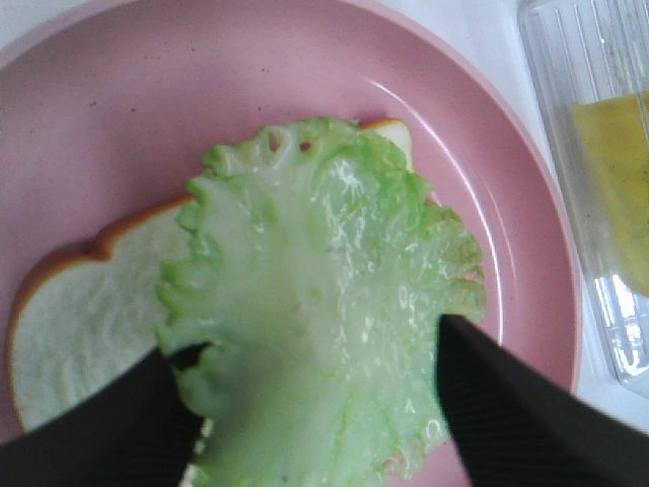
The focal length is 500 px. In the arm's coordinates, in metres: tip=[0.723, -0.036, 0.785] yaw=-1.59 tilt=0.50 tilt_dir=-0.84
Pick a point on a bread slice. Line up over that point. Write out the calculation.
Bread slice: at (86, 311)
Where the gripper would land: (288, 328)
Offset right in the image: about -0.052 m
Offset up in the image: about 0.008 m
Image right, in the arm's axes = (cos(yaw), sin(yaw)) = (cos(-1.59), sin(-1.59)) = (-0.019, -1.000)
Image up, in the arm's axes = (-sin(yaw), cos(yaw)) = (1.000, -0.019)
Move = offset right * image right + offset up * image up = -0.052 * (-0.019, -1.000) + 0.008 * (1.000, -0.019) = (0.009, 0.052) m
New position = tip + move = (0.723, -0.036) + (0.009, 0.052) = (0.732, 0.016) m
Distance to move = sqrt(0.009^2 + 0.052^2) = 0.053 m
Lined up to begin with (within 0.02 m)? 0.053 >= 0.02, so no
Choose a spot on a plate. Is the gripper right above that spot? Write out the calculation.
Plate: at (120, 91)
Where the gripper would land: (288, 328)
Offset right in the image: about -0.044 m
Offset up in the image: about 0.066 m
Image right, in the arm's axes = (cos(yaw), sin(yaw)) = (cos(-1.59), sin(-1.59)) = (-0.019, -1.000)
Image up, in the arm's axes = (-sin(yaw), cos(yaw)) = (1.000, -0.019)
Move = offset right * image right + offset up * image up = -0.044 * (-0.019, -1.000) + 0.066 * (1.000, -0.019) = (0.067, 0.043) m
New position = tip + move = (0.723, -0.036) + (0.067, 0.043) = (0.790, 0.007) m
Distance to move = sqrt(0.067^2 + 0.043^2) = 0.080 m
Lined up (within 0.02 m)? 0.080 >= 0.02, so no
